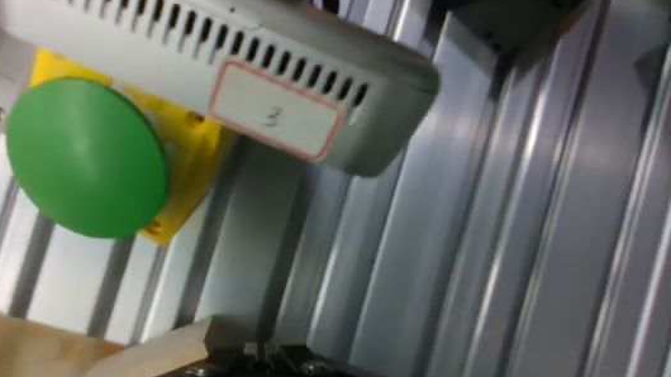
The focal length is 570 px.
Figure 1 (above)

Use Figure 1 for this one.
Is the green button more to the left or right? left
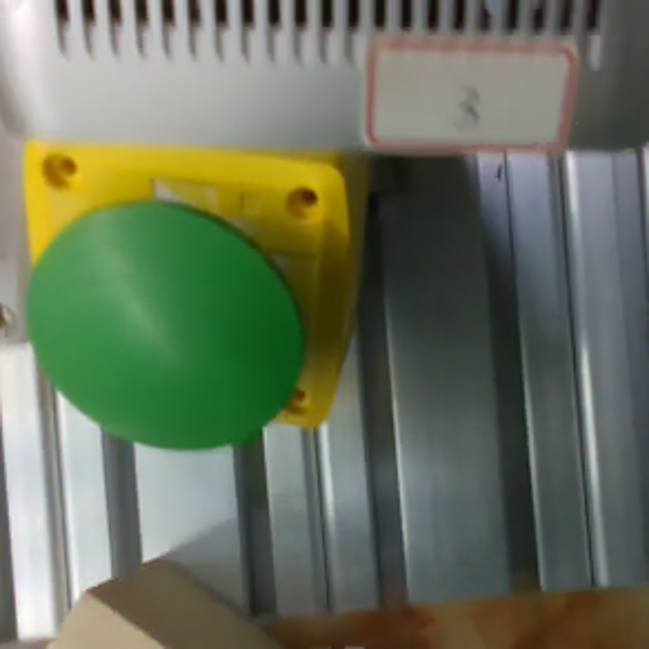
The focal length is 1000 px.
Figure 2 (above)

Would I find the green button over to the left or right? left
